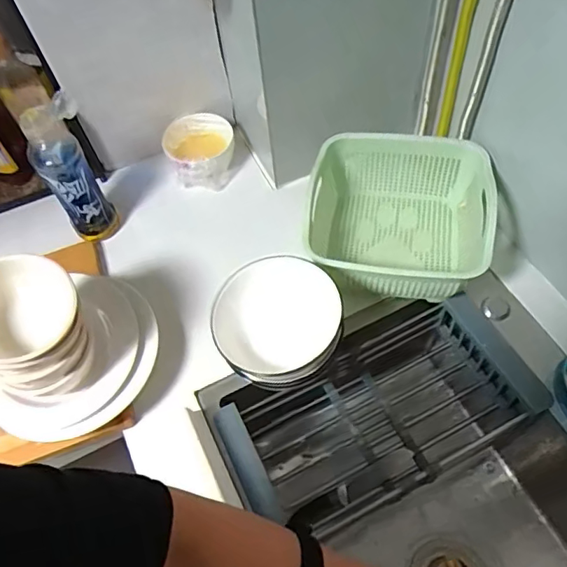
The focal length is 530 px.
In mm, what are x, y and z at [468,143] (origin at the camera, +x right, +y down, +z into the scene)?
(261, -198, 740)

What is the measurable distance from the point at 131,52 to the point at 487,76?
47.0cm

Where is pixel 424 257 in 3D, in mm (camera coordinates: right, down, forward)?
(197, -37, 733)

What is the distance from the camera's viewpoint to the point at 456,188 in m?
0.772

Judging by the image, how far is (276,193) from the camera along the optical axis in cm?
84.2

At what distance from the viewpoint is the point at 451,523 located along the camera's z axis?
799 millimetres

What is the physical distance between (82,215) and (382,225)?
1.455ft

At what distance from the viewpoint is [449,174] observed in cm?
77.0

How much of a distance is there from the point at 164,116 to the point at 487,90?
49.6cm

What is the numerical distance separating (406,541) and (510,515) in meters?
0.162

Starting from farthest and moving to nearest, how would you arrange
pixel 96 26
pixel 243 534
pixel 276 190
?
pixel 276 190, pixel 96 26, pixel 243 534

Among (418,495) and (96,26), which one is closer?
(96,26)

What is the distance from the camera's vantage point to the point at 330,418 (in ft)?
2.408

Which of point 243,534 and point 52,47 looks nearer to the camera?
point 243,534

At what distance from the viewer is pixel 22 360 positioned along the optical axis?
21.20 inches

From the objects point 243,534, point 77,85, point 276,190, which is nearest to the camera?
point 243,534

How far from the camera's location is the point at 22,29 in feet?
2.470

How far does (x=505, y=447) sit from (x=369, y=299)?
1.071ft

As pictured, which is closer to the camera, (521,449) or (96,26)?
(96,26)

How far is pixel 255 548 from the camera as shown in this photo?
0.374 meters

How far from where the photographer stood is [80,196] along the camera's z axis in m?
0.746

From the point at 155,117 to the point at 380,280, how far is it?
46.7 cm

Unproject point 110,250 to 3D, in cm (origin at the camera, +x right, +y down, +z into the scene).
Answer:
(-27.5, -5.3, 83.2)
